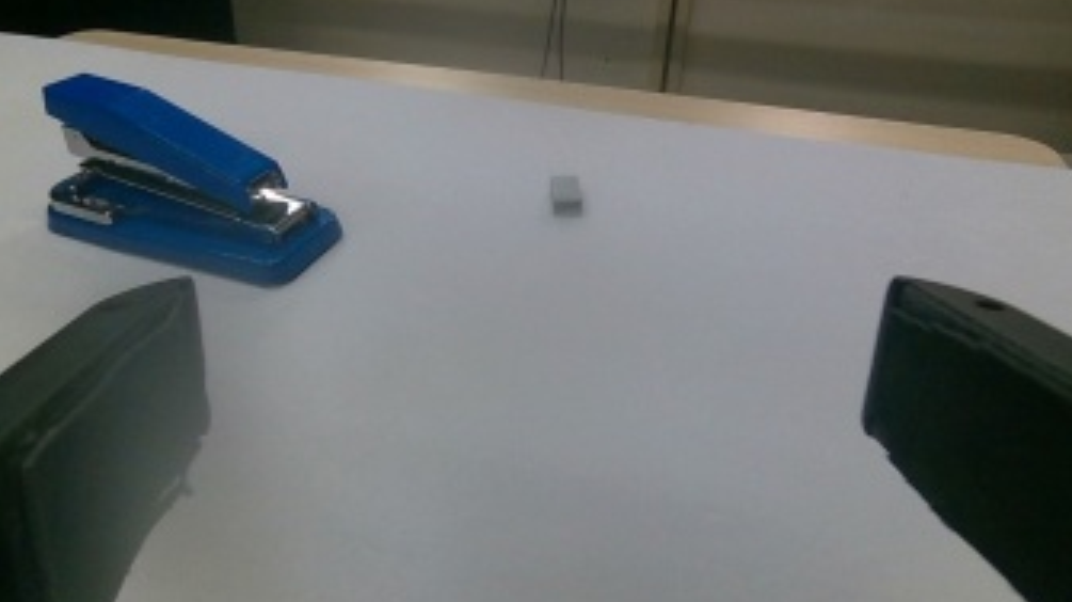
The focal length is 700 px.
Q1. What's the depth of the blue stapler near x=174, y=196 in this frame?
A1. Estimated at 28.8 cm.

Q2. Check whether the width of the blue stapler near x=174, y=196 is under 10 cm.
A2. yes

